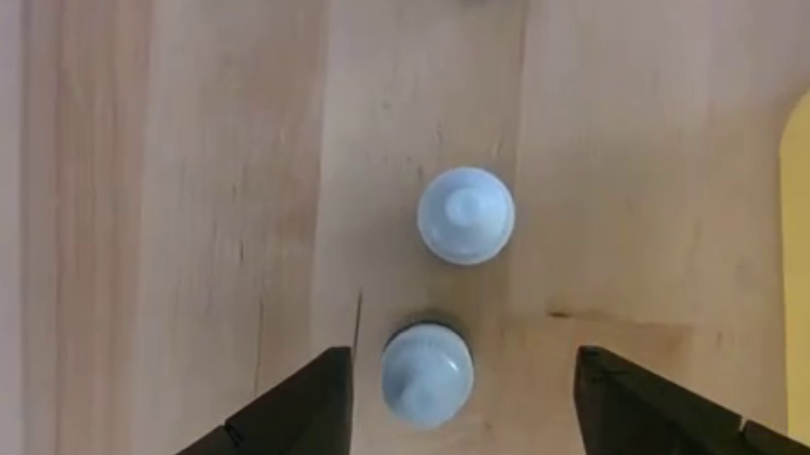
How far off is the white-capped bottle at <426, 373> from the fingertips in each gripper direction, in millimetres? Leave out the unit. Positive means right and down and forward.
(-9, -6, -9)

